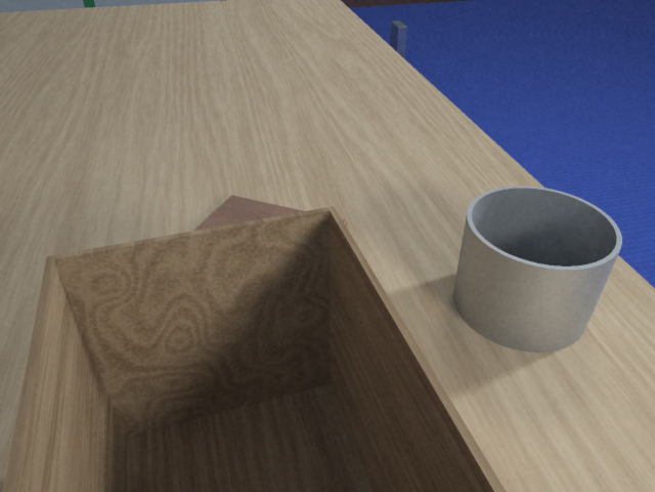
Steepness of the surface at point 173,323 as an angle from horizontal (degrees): 90°
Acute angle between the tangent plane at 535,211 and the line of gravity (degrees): 0°
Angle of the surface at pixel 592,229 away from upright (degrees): 0°
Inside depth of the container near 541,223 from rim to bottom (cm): 6cm
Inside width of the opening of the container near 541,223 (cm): 7cm
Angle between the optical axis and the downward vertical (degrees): 53°
